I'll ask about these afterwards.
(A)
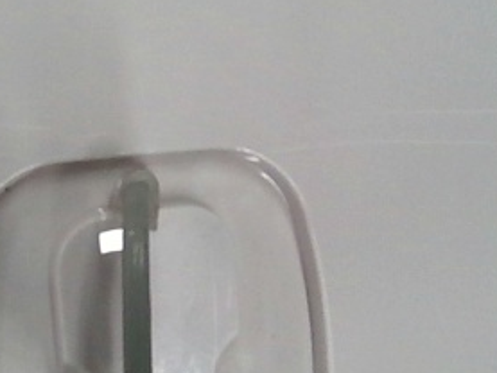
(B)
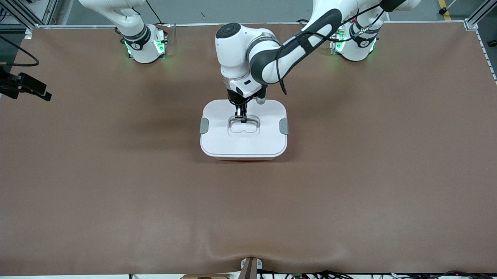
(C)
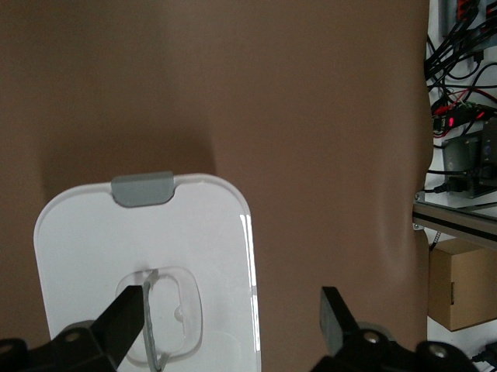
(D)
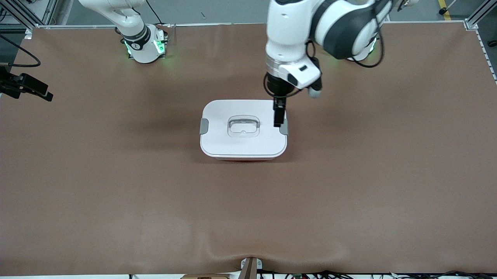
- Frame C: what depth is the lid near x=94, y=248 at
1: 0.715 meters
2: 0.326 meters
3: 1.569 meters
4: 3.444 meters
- 2
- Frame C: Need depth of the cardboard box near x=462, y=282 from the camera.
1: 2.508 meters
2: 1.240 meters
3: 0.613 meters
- 3
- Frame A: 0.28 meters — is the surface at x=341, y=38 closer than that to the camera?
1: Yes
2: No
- 1
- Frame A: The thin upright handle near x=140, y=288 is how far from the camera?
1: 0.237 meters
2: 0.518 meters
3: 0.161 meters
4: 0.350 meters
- 3
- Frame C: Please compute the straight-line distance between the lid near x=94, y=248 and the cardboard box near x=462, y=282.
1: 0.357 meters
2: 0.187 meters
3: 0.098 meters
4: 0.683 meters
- 4
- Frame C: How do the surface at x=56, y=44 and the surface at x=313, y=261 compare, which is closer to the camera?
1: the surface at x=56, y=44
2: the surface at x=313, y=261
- 1
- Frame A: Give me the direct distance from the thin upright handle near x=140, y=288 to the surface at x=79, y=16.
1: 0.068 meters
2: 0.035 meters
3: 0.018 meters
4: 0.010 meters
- 1
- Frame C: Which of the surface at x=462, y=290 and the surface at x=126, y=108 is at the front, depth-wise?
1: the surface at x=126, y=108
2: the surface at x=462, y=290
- 1
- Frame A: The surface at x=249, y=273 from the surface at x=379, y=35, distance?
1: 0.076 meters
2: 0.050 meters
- 1
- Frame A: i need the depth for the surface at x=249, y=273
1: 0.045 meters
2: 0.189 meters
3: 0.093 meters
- 2
